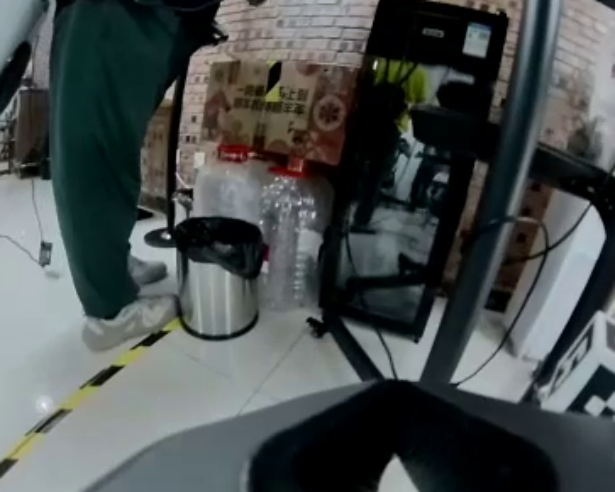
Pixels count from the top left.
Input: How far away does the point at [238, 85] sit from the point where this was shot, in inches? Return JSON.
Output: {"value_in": 33}
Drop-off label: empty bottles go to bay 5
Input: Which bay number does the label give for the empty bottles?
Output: The label says bay 5.
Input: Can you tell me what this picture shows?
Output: A low view of a room with a white floor, where a person in green trousers stands beside a metal bin with a black liner, near large clear plastic bottles, a cardboard box and a black glass-fronted cabinet against a brick-patterned wall.
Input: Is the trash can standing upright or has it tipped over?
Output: The trash can is standing upright.
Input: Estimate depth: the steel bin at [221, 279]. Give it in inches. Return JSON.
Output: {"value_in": 27}
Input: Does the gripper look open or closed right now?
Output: I can't tell for sure.
